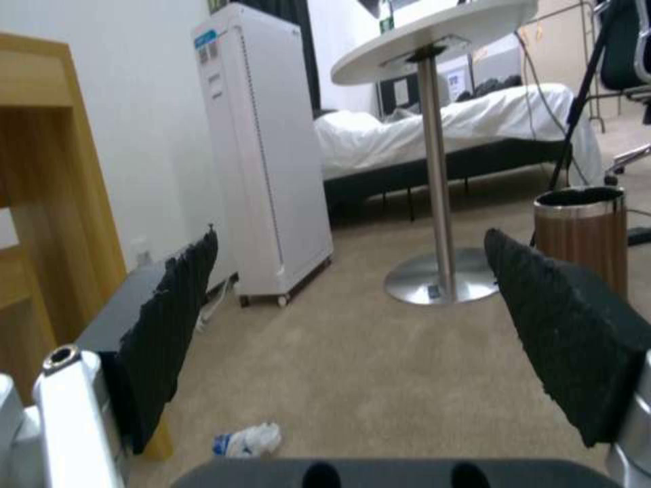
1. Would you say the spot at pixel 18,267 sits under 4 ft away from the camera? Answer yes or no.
yes
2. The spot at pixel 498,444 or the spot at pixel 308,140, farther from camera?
the spot at pixel 308,140
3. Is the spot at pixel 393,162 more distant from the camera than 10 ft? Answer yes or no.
no
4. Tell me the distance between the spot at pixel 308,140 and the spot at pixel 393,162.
roughly 2.7 ft
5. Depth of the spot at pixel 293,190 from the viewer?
roughly 5.1 ft
